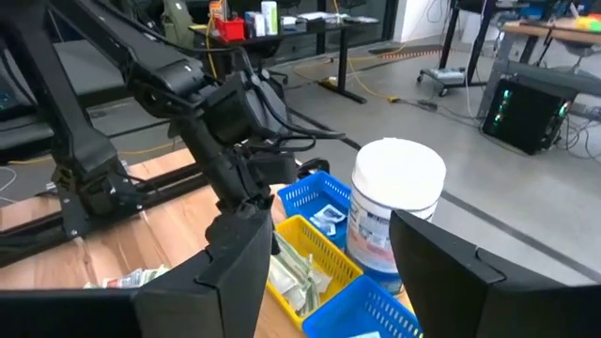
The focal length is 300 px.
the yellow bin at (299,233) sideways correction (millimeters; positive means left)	24
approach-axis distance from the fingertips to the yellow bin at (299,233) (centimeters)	35
